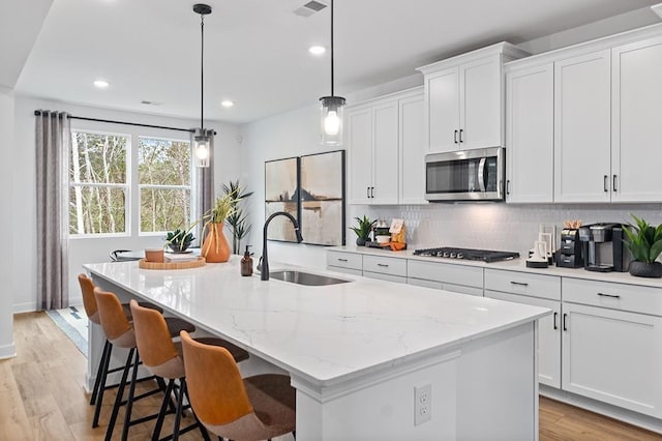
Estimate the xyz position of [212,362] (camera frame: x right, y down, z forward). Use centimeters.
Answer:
(-37, 44, 149)

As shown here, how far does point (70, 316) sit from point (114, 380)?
2.56 metres

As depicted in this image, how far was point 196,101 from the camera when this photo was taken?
6.03 metres

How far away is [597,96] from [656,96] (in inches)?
13.6

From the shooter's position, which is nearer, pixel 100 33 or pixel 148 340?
pixel 148 340

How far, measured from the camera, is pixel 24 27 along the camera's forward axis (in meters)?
2.81

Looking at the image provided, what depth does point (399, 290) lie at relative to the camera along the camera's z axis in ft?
8.04

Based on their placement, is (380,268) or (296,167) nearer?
(380,268)

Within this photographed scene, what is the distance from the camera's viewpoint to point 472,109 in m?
3.86

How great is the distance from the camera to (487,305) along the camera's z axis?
6.82ft

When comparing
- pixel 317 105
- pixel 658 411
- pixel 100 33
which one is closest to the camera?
pixel 658 411

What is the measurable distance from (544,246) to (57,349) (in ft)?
14.1

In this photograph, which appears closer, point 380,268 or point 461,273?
point 461,273

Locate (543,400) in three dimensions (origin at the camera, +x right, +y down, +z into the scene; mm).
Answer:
(1458, 1231, 3301)

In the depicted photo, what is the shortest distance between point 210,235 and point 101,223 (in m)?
3.72

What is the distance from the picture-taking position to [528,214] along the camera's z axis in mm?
3904

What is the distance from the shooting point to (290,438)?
7.11 ft

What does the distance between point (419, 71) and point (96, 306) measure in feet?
11.5

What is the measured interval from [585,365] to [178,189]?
586 centimetres

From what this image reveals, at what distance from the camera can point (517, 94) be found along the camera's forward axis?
3615mm

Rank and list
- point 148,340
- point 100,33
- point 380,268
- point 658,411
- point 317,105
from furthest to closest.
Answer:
point 317,105 → point 380,268 → point 100,33 → point 658,411 → point 148,340

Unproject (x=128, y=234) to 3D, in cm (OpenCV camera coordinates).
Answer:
(-283, 20, 673)

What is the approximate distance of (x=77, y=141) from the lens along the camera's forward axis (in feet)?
20.9
